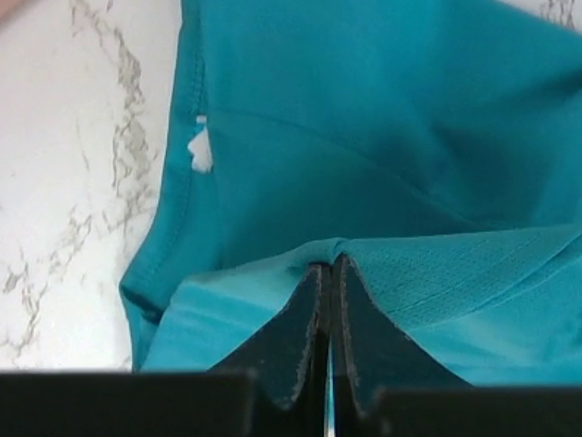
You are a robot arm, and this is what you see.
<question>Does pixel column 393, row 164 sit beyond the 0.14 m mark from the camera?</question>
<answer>Yes.</answer>
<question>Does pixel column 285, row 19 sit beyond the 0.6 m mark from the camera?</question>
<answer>No.</answer>
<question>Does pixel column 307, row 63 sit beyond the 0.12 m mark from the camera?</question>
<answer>Yes.</answer>
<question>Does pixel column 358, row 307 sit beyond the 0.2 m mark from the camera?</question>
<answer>No.</answer>
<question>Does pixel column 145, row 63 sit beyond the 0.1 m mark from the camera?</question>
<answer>Yes.</answer>
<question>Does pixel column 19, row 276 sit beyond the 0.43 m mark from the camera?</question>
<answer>No.</answer>
